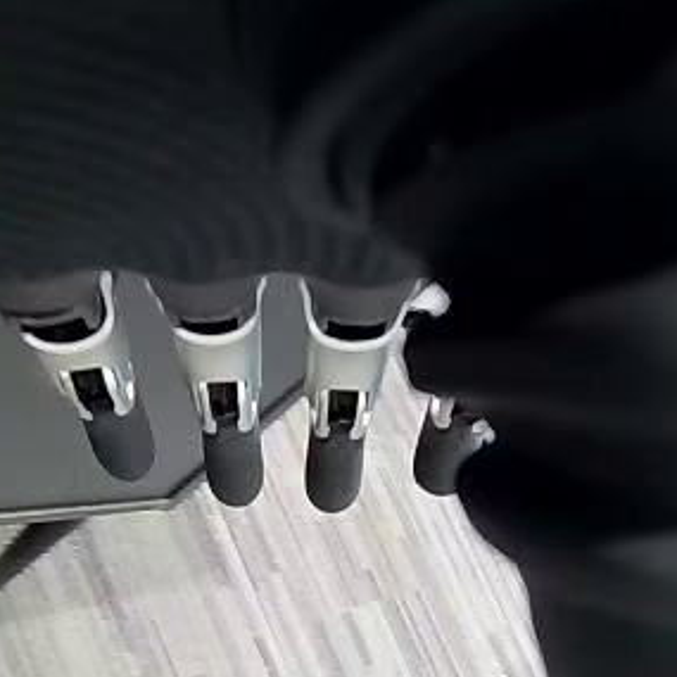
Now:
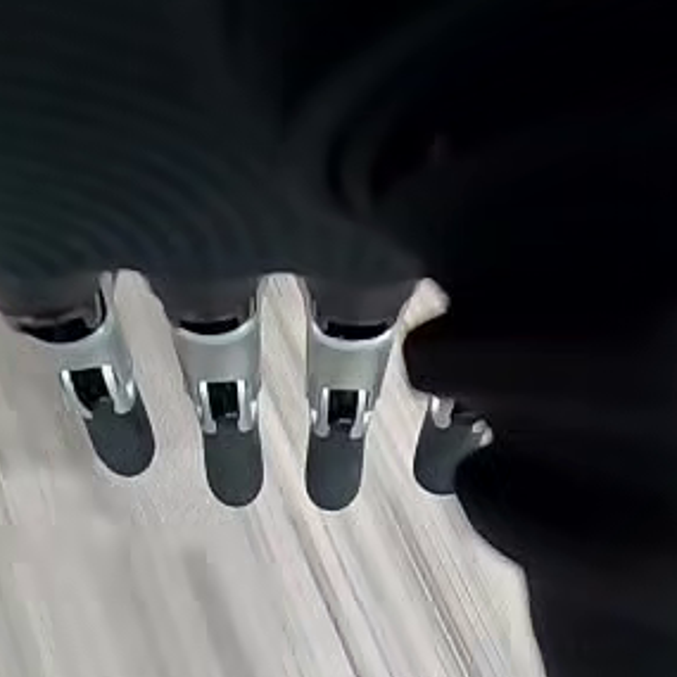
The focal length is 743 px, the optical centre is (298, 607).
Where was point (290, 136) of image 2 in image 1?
on the gripper
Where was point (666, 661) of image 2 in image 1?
on the gripper
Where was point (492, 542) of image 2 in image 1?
on the gripper
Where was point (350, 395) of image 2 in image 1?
on the gripper
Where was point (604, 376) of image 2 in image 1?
on the gripper
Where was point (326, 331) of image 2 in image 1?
on the gripper
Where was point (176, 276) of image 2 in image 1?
on the gripper
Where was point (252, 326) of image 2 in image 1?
on the gripper
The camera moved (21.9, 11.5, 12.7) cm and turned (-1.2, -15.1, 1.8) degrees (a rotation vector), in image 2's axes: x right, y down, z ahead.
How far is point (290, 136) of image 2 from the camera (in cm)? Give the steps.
Same point in image 1: it moves with the camera, so can't triangulate
Estimated depth ~ 5.8 cm
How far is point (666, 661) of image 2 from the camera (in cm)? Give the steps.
Same point in image 1: it moves with the camera, so can't triangulate
Estimated depth ~ 6.8 cm
